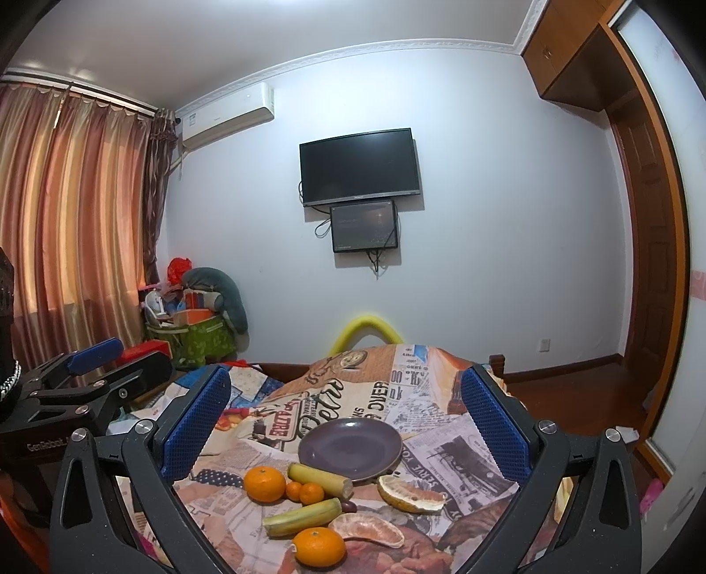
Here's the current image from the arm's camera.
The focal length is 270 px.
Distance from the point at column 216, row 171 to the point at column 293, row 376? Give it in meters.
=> Estimated: 1.669 m.
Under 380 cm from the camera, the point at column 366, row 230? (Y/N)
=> Y
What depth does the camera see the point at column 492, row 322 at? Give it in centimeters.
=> Maybe 157.5 cm.
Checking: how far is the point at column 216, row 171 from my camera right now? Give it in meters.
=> Roughly 1.831 m.
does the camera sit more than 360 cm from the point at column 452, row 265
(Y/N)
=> N
